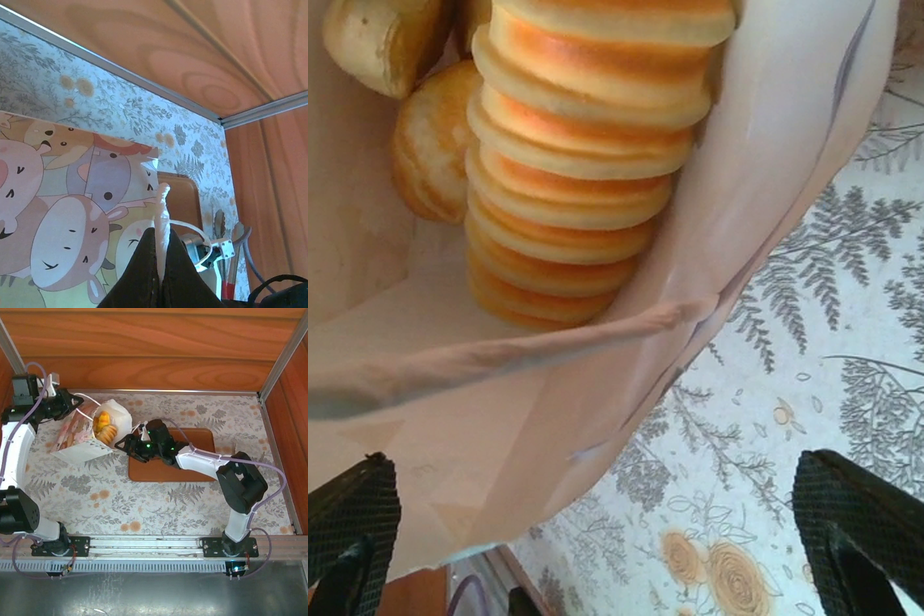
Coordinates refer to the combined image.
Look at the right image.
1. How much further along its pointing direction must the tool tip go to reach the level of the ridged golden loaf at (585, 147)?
approx. 61 millimeters
